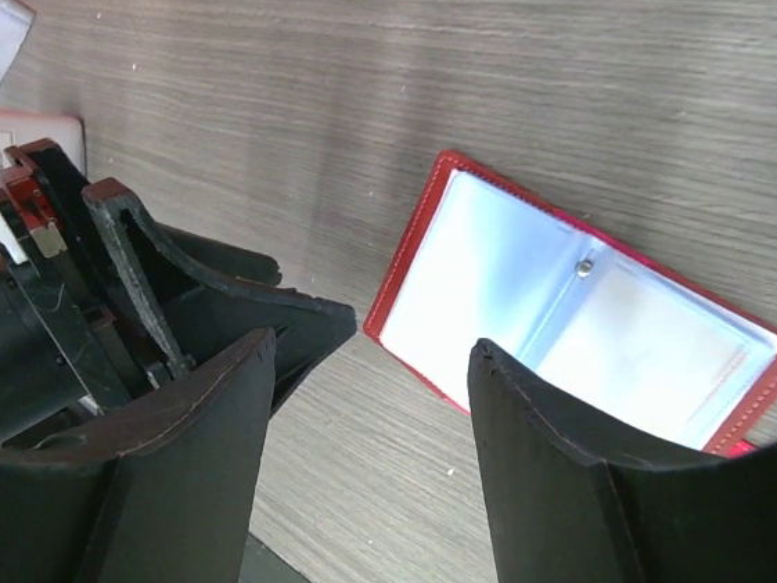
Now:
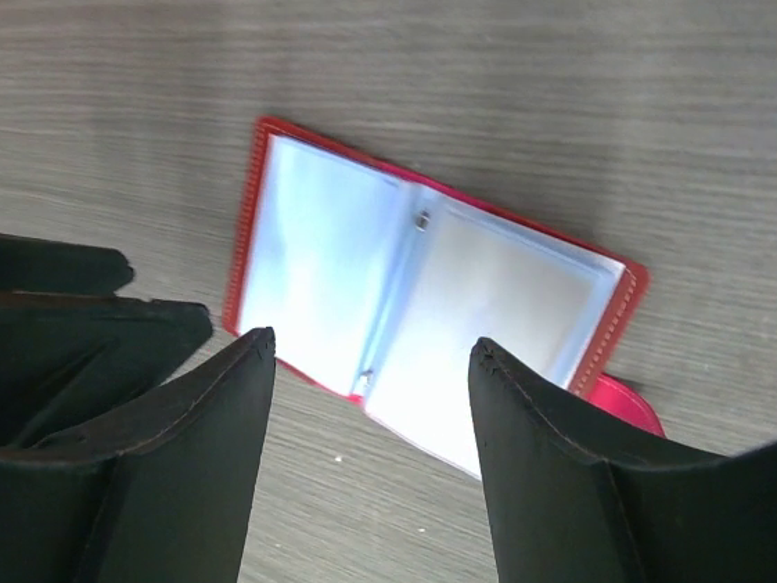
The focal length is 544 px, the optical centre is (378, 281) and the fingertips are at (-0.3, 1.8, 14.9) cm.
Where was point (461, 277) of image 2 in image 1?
[615, 325]
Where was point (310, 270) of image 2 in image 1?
[466, 294]
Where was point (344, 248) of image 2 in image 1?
[504, 279]
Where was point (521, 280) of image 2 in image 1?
[675, 337]
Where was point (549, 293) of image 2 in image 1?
[700, 354]
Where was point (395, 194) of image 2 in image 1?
[563, 239]
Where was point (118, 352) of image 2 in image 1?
[293, 334]
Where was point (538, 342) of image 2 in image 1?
[680, 397]
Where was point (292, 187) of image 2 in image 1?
[463, 217]
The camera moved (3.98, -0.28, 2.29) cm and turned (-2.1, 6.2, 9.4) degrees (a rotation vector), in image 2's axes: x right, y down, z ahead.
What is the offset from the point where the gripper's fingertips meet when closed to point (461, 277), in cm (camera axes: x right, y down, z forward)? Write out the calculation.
Match in image 1: (615, 325)
Lens distortion: small
Without the rotation = (615, 325) rotated by (2.1, -6.2, -9.4) degrees = (550, 271)
Shift in x = 550 - 461 = 89 px
Pixels from centre = 550 - 378 = 172 px
Depth = (focal length * move right - pixels from centre * move ahead) / shift = (544 * 3.98 - 172 * 2.29) / 89 = (2165.12 - 393.88) / 89 = 1771.24 / 89 = 19.9 cm
Right of the camera = (x - centre x) * depth / focal length = (461 - 378) * 19.9 / 544 = 3.0 cm
Down from the camera = (y - centre y) * depth / focal length = (277 - 281) * 19.9 / 544 = -0.1 cm
From the fingertips = (right, down, depth) - fingertips = (3.0, -0.1, 19.9) - (-0.3, 1.8, 14.9) = (3.3, -1.9, 5.0) cm
Would closing now pinch that exact spot? no
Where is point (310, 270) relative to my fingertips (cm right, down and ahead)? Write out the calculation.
Match in image 1: (466, 294)
Lens distortion: small
Without the rotation = (466, 294) rotated by (2.1, -6.2, -9.4) degrees = (406, 264)
Shift in x = 406 - 310 = 96 px
Pixels from centre = 406 - 378 = 28 px
Depth = (focal length * move right - pixels from centre * move ahead) / shift = (544 * 3.98 - 28 * 2.29) / 96 = (2165.12 - 64.12) / 96 = 2101 / 96 = 21.9 cm
Right of the camera = (x - centre x) * depth / focal length = (310 - 378) * 21.9 / 544 = -2.7 cm
Down from the camera = (y - centre y) * depth / focal length = (270 - 281) * 21.9 / 544 = -0.4 cm
From the fingertips = (right, down, depth) - fingertips = (-2.7, -0.4, 21.9) - (-0.3, 1.8, 14.9) = (-2.4, -2.2, 7.0) cm
Would closing now pinch that exact spot? no
